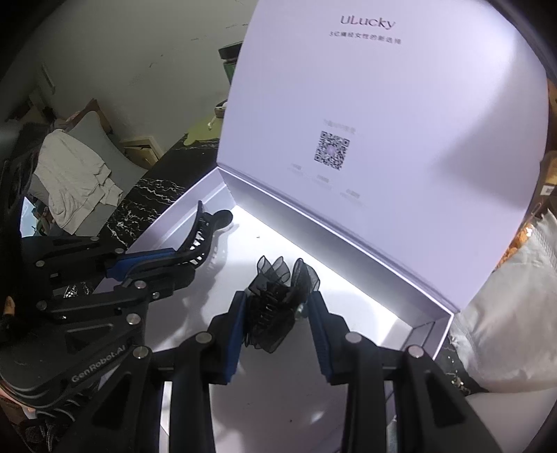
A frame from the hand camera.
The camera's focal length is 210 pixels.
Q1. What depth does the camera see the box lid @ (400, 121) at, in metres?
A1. 0.080 m.

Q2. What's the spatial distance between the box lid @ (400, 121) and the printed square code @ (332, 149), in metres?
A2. 0.043 m.

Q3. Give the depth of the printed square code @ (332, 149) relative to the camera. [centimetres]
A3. 11.1 cm.

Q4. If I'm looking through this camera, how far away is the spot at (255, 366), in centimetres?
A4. 14.4 cm.

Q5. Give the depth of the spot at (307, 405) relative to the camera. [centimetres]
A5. 12.1 cm.

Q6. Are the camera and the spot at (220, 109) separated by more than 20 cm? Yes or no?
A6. Yes.

